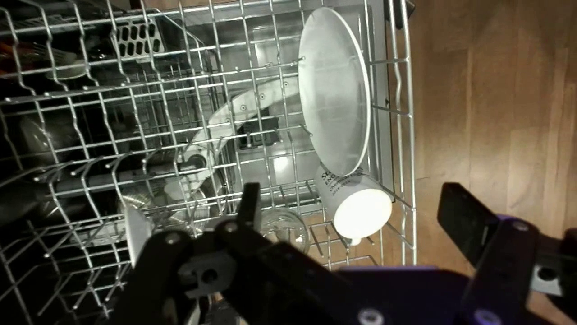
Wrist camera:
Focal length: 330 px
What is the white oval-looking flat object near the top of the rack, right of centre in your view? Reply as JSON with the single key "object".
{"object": "plate"}

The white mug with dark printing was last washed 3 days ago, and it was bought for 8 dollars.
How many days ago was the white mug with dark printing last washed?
The white mug was last washed 3 days ago.

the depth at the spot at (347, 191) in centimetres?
41.9 centimetres.

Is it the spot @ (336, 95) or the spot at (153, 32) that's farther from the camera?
The spot at (153, 32).

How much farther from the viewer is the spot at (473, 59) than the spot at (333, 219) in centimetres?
66.4 centimetres.

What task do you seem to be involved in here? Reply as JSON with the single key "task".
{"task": "loading or unloading a dishwasher"}

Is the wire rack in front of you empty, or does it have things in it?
It has things in it

